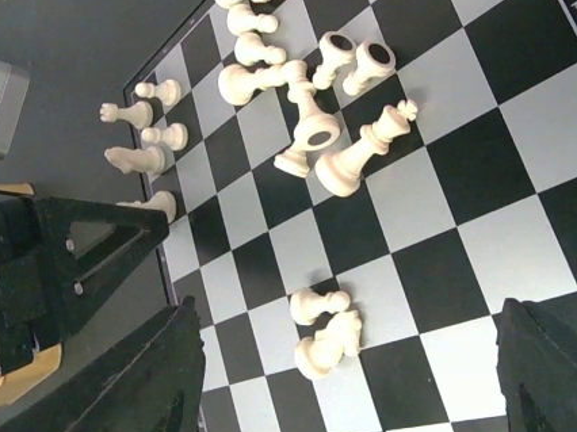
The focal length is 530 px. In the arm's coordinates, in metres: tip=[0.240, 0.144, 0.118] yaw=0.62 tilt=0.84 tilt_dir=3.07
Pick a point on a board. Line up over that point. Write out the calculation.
Board: at (531, 186)
Where the gripper would land: (545, 263)
Gap right in the picture: about -0.003 m
Gap up in the picture: about 0.025 m
Picture right, in the arm's axes = (cos(yaw), sin(yaw)) = (cos(0.62), sin(0.62)) = (0.814, 0.581)
Picture up, in the arm's axes = (-sin(yaw), cos(yaw)) = (-0.581, 0.814)
Move = gap right * picture right + gap up * picture up = -0.003 * (0.814, 0.581) + 0.025 * (-0.581, 0.814) = (-0.017, 0.019) m
Goal = tip + move = (0.240, 0.144) + (-0.017, 0.019) = (0.223, 0.163) m
Length of the move = sqrt((-0.017)^2 + 0.019^2) = 0.025 m
Lined up to begin with (within 0.02 m)? 0.025 >= 0.02, so no
